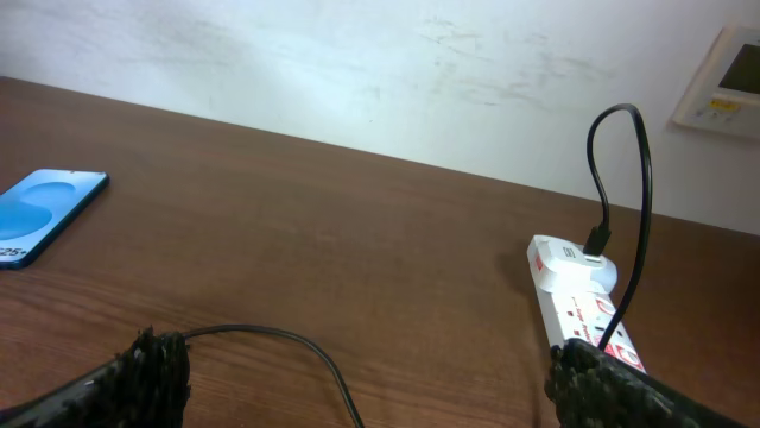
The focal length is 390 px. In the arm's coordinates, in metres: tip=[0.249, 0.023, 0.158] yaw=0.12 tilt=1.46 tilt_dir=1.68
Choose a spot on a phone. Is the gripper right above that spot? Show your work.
Phone: at (45, 200)
Spot straight below the gripper: below the image
Offset right in the image ≈ -0.314 m
Offset up in the image ≈ 0.263 m
Image right, in the arm's axes = (cos(yaw), sin(yaw)) = (cos(0.12), sin(0.12)) = (0.993, 0.120)
Image up, in the arm's axes = (-sin(yaw), cos(yaw)) = (-0.120, 0.993)
Move = offset right * image right + offset up * image up = -0.314 * (0.993, 0.120) + 0.263 * (-0.120, 0.993) = (-0.343, 0.223) m
Target = tip + move = (0.249, 0.023) + (-0.343, 0.223) = (-0.094, 0.246) m
Distance to move = sqrt((-0.343)^2 + 0.223^2) = 0.409 m
Lined up (within 0.02 m)? 0.409 >= 0.02, so no
